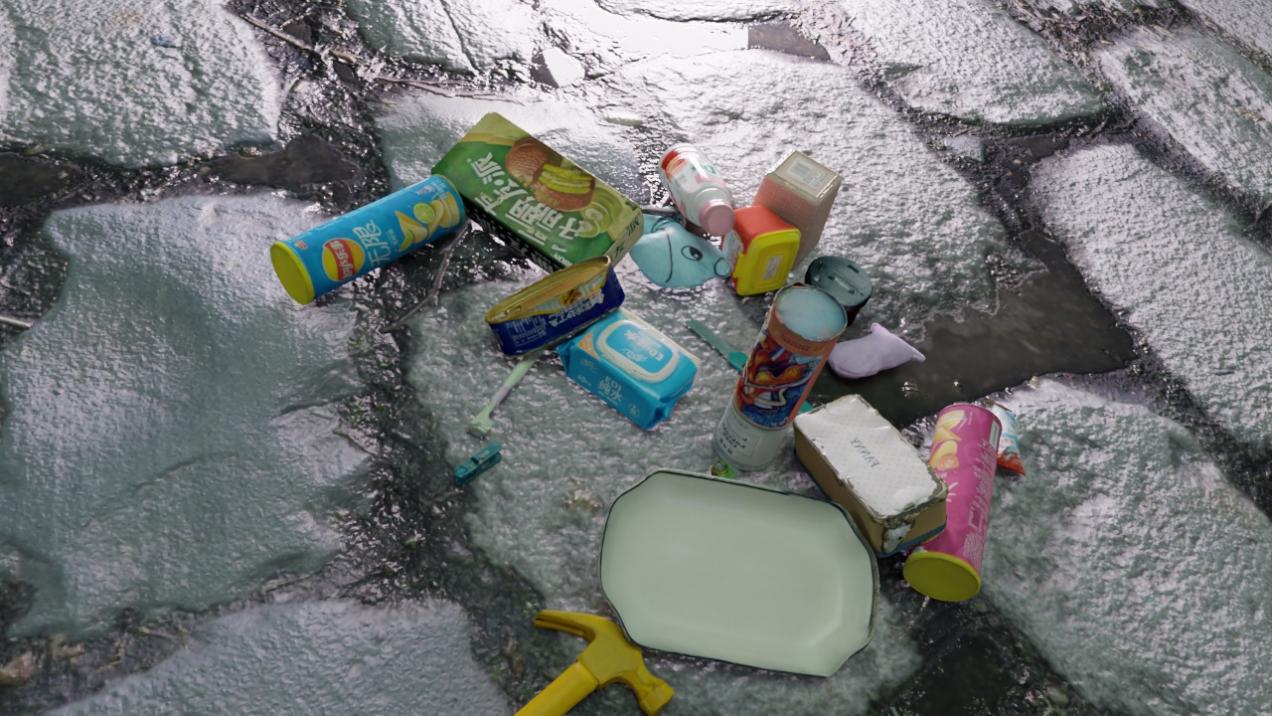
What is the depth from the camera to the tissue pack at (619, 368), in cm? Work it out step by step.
Edge pixels: (562, 343), (669, 416)
Real size across the line of sight ≈ 13.8 cm
Apparent size = √((669 - 562)² + (416 - 343)²) = 130 px
Focal length ≈ 910 px
Distance = focal length × real size / apparent size = 910 × 13.8 / 130 = 96.6 cm
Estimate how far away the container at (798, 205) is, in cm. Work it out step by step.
Edge pixels: (840, 182), (794, 261)
Real size across the line of sight ≈ 11.7 cm
Apparent size = √((840 - 794)² + (261 - 182)²) = 91 px
Distance = focal length × real size / apparent size = 910 × 11.7 / 91 = 117.0 cm
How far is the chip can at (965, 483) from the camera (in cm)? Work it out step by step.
Edge pixels: (965, 403), (938, 600)
Real size across the line of sight ≈ 20.4 cm
Apparent size = √((965 - 938)² + (600 - 403)²) = 199 px
Distance = focal length × real size / apparent size = 910 × 20.4 / 199 = 93.3 cm
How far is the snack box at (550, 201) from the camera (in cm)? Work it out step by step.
Edge pixels: (452, 146), (623, 258)
Real size across the line of sight ≈ 24.2 cm
Apparent size = √((623 - 452)² + (258 - 146)²) = 204 px
Distance = focal length × real size / apparent size = 910 × 24.2 / 204 = 108.0 cm
